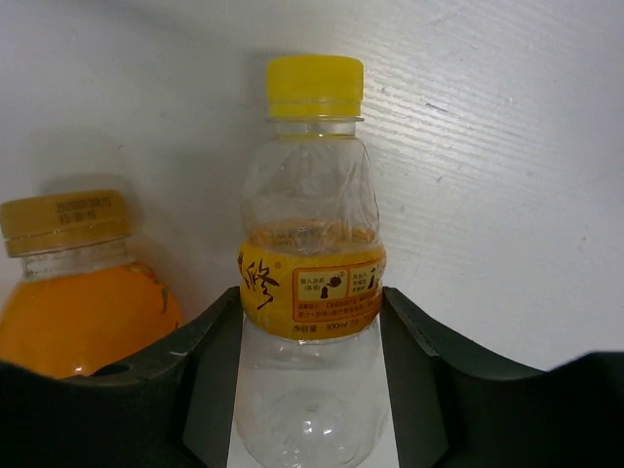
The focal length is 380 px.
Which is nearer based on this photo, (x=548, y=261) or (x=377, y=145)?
(x=377, y=145)

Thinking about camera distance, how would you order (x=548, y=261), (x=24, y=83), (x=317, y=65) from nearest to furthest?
(x=317, y=65), (x=24, y=83), (x=548, y=261)

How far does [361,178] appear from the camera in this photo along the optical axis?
137mm

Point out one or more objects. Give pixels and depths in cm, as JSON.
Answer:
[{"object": "orange bottle", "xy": [79, 303], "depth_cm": 12.4}]

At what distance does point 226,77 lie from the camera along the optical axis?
0.475 ft

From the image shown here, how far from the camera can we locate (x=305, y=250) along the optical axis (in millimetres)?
122

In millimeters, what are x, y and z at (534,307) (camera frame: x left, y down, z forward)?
(-108, 35, 189)

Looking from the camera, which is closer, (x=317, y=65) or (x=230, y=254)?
(x=317, y=65)

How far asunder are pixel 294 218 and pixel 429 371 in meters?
0.06

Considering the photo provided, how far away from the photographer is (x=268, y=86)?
0.418 feet

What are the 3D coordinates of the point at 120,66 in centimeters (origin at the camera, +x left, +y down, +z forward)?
(7.3, -6.3, 14.2)

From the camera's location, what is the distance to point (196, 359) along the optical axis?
86mm

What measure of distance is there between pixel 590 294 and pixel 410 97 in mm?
134

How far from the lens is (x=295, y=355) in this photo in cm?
13.8

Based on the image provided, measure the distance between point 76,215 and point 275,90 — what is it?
0.261 ft

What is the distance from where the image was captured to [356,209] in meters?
0.13

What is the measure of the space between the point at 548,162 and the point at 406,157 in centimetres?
6.2

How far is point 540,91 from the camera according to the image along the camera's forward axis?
0.498 ft
